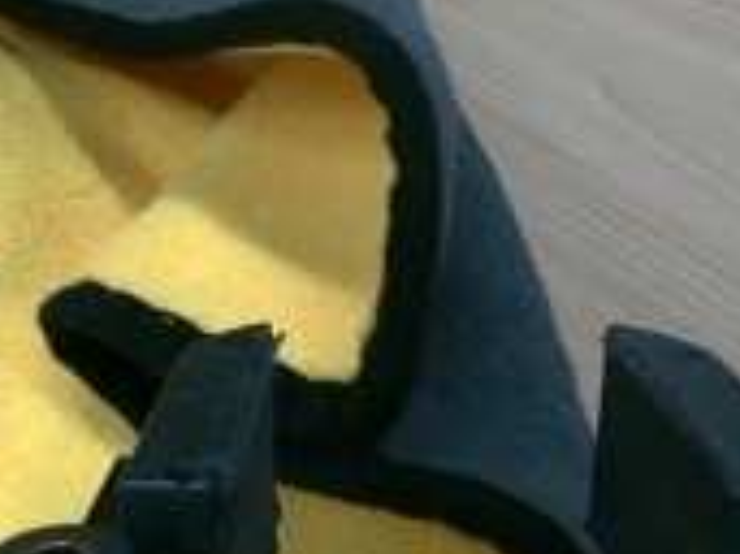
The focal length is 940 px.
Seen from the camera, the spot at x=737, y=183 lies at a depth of 198 mm.
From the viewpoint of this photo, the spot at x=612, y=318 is 178 mm away.
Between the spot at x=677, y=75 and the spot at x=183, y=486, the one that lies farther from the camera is the spot at x=677, y=75.
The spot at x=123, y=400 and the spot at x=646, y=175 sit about 117 mm from each other.
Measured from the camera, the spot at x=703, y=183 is 198 mm away.
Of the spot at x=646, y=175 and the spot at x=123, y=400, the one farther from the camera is the spot at x=646, y=175.
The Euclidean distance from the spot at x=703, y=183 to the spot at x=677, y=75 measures 34 mm.
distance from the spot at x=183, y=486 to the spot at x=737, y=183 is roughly 159 mm
